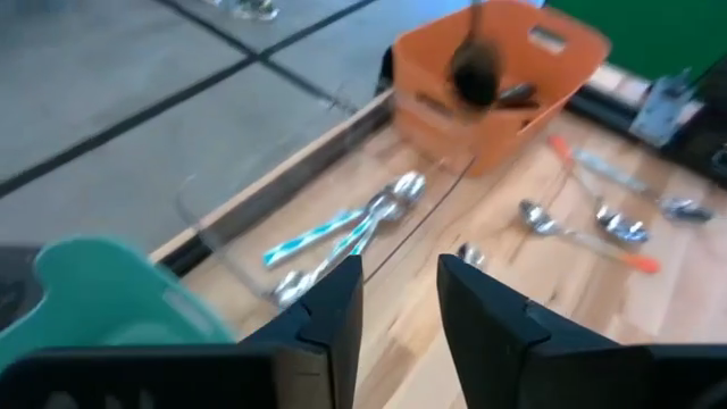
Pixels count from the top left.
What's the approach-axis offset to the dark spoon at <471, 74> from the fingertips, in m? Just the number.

0.307

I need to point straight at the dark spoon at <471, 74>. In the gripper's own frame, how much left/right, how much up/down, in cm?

9.7 right; 5.6 up

